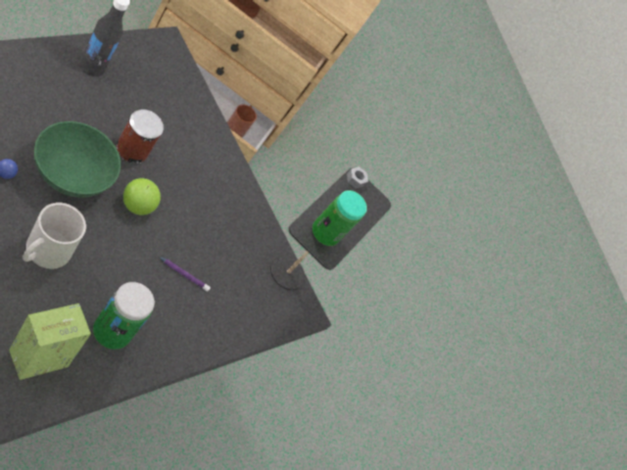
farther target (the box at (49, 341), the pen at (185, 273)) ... pen
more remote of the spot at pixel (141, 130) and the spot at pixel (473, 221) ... spot at pixel (473, 221)
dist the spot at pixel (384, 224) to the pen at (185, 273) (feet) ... 4.4
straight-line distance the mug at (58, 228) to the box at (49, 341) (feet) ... 1.1
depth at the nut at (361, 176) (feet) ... 6.5
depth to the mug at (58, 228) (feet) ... 6.2
